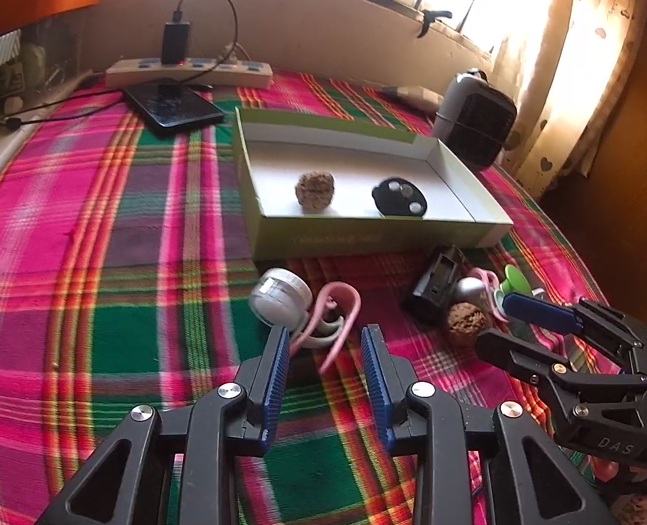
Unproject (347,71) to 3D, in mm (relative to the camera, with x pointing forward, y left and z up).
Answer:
(539, -52, 409)

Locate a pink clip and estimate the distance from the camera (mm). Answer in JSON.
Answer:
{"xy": [337, 310], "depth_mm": 153}

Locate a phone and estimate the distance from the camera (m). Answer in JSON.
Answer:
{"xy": [173, 108], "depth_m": 0.253}

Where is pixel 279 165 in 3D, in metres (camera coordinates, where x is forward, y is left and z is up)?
(0.242, 0.037, 0.082)

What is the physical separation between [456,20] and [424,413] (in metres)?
0.81

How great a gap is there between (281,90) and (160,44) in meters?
0.27

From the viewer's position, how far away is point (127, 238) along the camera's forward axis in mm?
153

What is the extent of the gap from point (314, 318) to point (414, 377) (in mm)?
63

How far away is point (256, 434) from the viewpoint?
0.219 ft

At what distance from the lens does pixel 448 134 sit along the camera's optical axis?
347mm

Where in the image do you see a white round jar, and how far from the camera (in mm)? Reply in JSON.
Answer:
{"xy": [279, 300], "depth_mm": 134}

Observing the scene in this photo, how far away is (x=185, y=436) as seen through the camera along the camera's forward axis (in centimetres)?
6.4

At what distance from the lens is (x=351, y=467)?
0.11 m

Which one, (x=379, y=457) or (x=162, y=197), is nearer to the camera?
(x=379, y=457)

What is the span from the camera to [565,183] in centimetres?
79.9

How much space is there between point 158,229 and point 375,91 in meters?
0.56

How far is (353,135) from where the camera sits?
28.7cm

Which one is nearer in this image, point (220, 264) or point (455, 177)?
point (220, 264)

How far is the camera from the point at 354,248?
0.623 feet

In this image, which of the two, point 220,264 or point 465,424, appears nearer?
point 465,424
